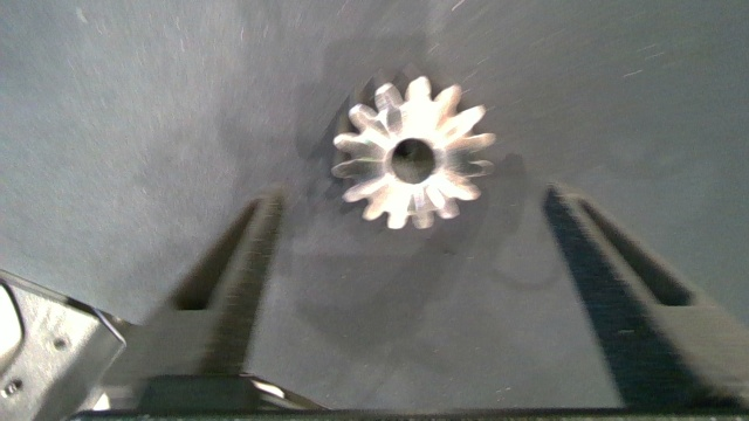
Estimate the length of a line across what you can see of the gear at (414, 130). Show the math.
Real span ≈ 4.6 cm
Opposite edges: (411, 215), (416, 78)
Span in pixels = √((416 − 411)² + (215 − 78)²) = 137 px
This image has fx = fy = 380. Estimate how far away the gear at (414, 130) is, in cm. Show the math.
Depth = focal length × real span ÷ span in pixels = 380 × 4.6 ÷ 137 = 12.8 cm
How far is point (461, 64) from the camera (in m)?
0.132
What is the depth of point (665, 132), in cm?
14.6
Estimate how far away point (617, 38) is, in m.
0.130
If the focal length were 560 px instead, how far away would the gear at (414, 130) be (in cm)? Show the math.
Depth = focal length × real span ÷ span in pixels = 560 × 4.6 ÷ 137 = 18.8 cm
